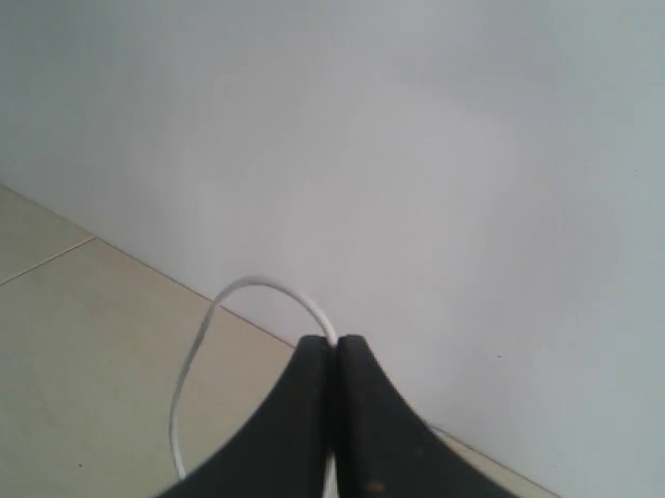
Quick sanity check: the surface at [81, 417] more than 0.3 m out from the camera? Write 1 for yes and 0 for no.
1
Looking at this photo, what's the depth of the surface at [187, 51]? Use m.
Roughly 0.647 m.
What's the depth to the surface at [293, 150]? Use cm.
62.0 cm.
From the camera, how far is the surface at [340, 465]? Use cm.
About 10.2 cm from the camera.
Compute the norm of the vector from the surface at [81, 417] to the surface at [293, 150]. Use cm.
Roughly 44.8 cm in a straight line.
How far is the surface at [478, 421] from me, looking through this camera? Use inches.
Estimated at 25.7 in.
